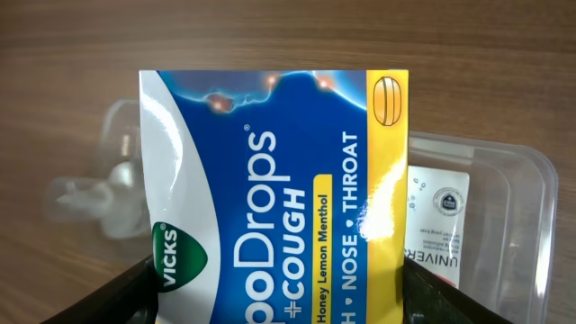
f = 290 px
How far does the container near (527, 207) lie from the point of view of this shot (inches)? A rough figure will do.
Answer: 10in
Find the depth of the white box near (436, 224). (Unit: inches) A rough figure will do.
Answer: 9in
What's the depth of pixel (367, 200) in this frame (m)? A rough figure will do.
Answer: 0.08m
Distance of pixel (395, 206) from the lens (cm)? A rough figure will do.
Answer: 8cm
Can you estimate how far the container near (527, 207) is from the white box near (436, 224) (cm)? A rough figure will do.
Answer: 9cm
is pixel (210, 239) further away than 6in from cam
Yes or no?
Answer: no
